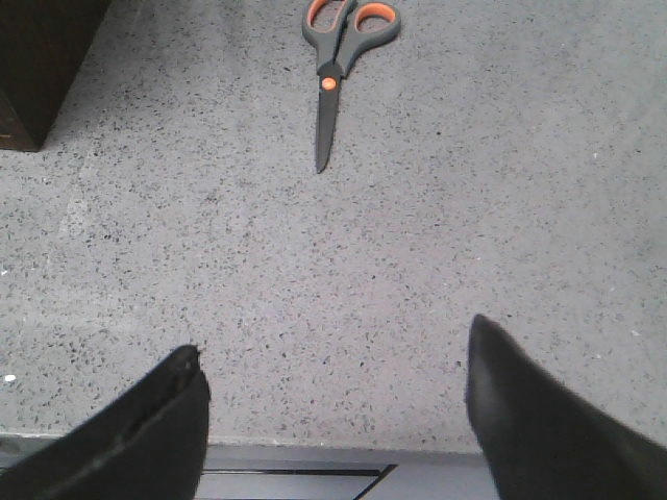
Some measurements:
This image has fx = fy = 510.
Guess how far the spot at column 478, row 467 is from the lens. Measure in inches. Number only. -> 10.3
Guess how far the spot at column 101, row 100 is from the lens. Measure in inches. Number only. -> 14.1
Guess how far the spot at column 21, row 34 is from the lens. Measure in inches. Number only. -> 11.7
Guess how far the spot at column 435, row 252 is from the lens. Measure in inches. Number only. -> 12.5
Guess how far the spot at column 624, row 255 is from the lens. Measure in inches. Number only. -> 12.9
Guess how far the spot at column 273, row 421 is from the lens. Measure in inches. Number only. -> 10.1
